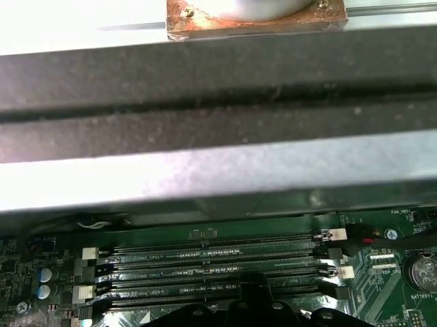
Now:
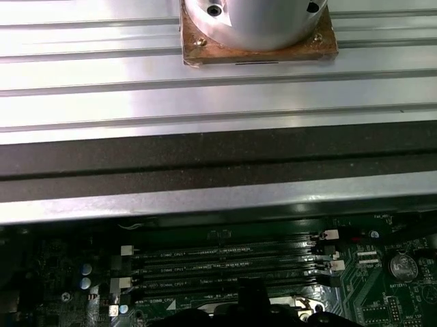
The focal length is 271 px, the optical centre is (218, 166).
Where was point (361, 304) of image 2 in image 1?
[375, 318]
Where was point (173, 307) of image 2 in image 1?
[147, 320]
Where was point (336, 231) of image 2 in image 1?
[343, 230]
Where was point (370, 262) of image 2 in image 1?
[386, 267]
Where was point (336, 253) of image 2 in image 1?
[344, 257]
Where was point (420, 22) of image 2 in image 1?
out of view
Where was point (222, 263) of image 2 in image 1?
[206, 268]
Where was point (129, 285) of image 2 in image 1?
[91, 296]
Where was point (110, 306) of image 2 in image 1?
[73, 319]
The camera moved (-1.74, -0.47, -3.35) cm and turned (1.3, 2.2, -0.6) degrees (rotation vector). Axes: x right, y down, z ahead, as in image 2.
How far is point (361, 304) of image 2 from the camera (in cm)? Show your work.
Same point in image 1: (375, 318)
Lens distortion: small
With the camera's turn undone = (375, 318) rotated by (-1.3, -2.2, 0.6) degrees = (362, 324)
Parallax in y = 324 - 304 = 20 px
Pixels from centre = 324 - 166 = 158 px
Depth = (focal length * move down - pixels from centre * move ahead) / parallax = (271 * (-0.47) - 158 * (-3.35)) / 20 = (-127.37 - (-529.3)) / 20 = 401.93 / 20 = 20.1 cm
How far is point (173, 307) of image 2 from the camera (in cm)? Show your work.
Same point in image 1: (147, 320)
Lens distortion: small
With the camera's turn undone = (147, 320) rotated by (-1.3, -2.2, 0.6) degrees = (133, 329)
Parallax in x = 133 - 173 = -40 px
Pixels from centre = 133 - 218 = -85 px
Depth = (focal length * move right - pixels from centre * move ahead) / parallax = (271 * (-1.74) - (-85) * (-3.35)) / (-40) = (-471.54 - 284.75) / (-40) = -756.29 / (-40) = 18.9 cm
